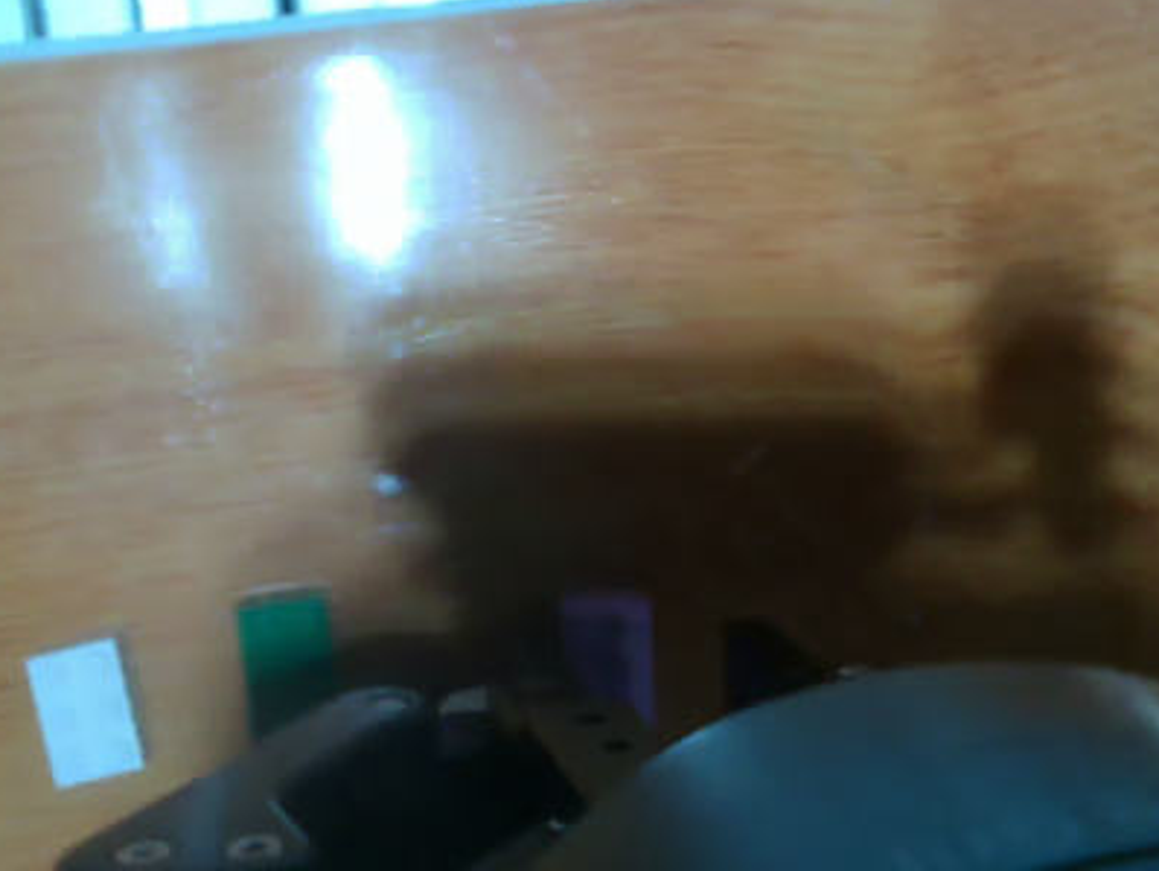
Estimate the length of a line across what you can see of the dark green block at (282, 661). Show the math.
Actual size ~ 1.6 cm
Edges: (245, 667), (334, 654)
Size in the image = sqrt((334 - 245)**2 + (667 - 654)**2) = 90 px
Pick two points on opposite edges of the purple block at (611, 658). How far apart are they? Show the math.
Actual size ~ 1.6 cm
Edges: (566, 658), (650, 658)
Size in the image = 650 - 566 = 84 px
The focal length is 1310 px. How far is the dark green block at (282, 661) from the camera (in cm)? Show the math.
Distance from the camera = focal length * actual size / size in the image = 1310 * 1.6 / 90 = 23.3 cm
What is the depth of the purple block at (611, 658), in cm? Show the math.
Distance from the camera = focal length * actual size / size in the image = 1310 * 1.6 / 84 = 25.0 cm
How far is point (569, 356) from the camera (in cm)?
24.5
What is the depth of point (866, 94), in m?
0.244
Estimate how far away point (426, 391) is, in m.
0.245
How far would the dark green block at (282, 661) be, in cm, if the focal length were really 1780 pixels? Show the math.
Distance from the camera = focal length * actual size / size in the image = 1780 * 1.6 / 90 = 31.6 cm
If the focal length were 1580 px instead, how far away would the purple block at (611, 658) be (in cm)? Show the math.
Distance from the camera = focal length * actual size / size in the image = 1580 * 1.6 / 84 = 30.1 cm
